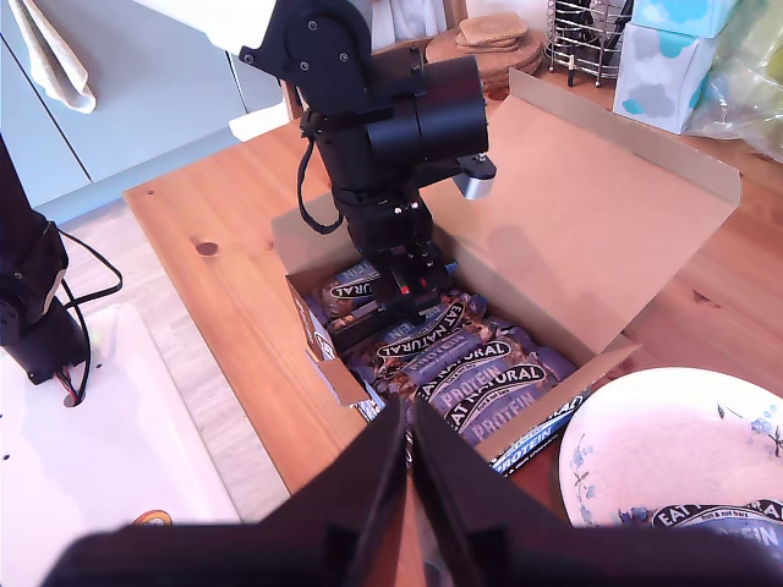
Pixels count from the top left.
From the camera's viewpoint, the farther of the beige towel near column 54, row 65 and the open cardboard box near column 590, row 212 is the beige towel.
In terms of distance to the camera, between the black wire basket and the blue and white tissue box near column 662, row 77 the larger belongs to the black wire basket.
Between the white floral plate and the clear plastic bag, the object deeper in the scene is the clear plastic bag.
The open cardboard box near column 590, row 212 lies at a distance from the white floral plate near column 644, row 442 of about one hundred eighty-two millimetres.
